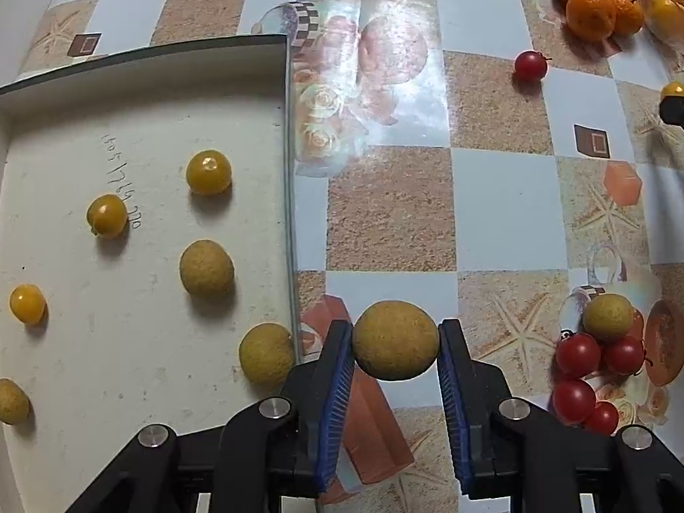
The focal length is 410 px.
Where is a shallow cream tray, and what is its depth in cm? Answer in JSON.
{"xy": [129, 146], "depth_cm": 18.5}
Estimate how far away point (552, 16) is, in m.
0.252
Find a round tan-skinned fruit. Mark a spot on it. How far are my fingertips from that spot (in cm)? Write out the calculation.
Where the fingertips would meet: at (395, 333), depth ≈ 13.1 cm
Round tan-skinned fruit: at (395, 349), depth ≈ 10.7 cm
Forward = object depth − fingertip depth = 10.7 − 13.1 = -2.4 cm
Right of the fingertips ≈ 0.0 cm
Down from the fingertips ≈ -0.2 cm
Total distance = √(forward² + right² + down²) = √((-2.4)² + 0.0² + (-0.2)²) = 2.4 cm
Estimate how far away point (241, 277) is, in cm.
18.1
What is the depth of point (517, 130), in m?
0.223
